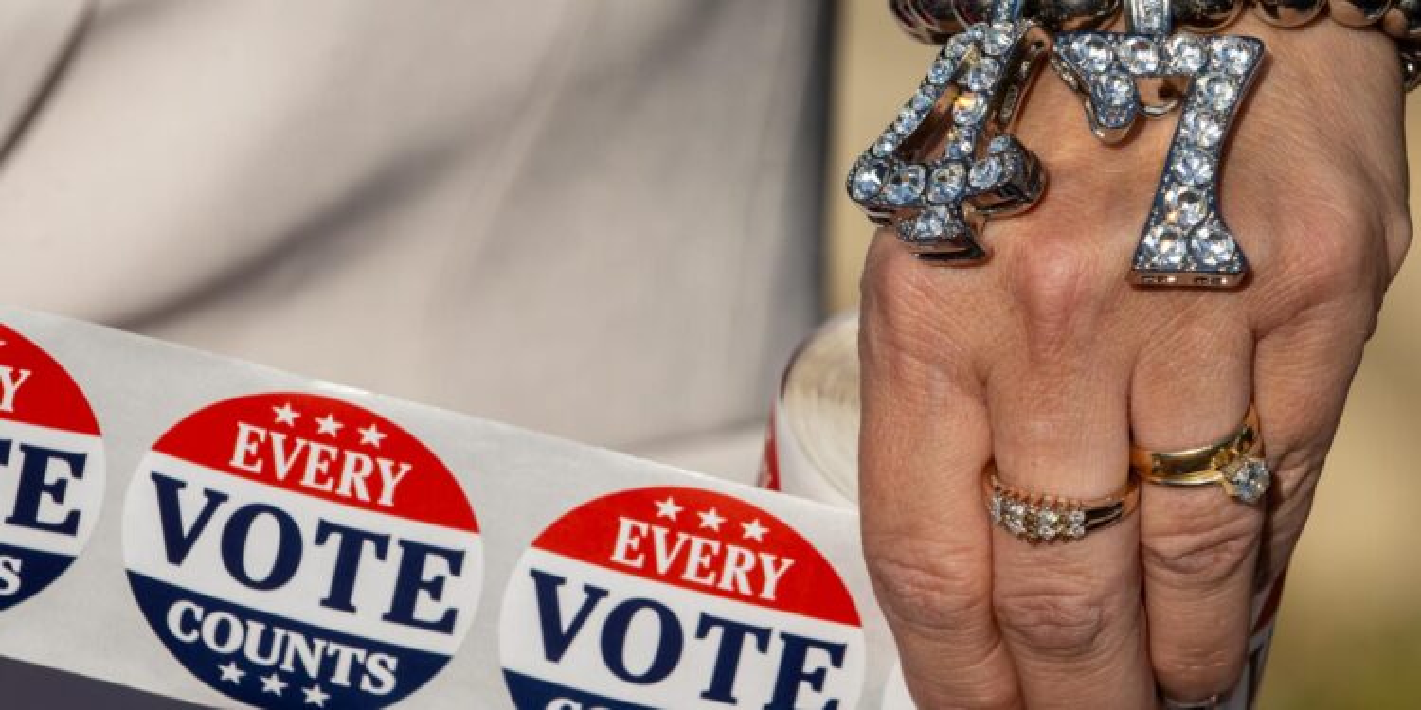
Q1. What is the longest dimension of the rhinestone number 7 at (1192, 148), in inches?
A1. 1.3 in, roughly.

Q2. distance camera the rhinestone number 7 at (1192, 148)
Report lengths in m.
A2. It's about 0.358 m away.

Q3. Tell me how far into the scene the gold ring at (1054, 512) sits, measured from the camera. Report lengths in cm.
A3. Maybe 36.2 cm.

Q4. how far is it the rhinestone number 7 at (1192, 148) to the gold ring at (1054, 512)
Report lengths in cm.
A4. 5.1 cm

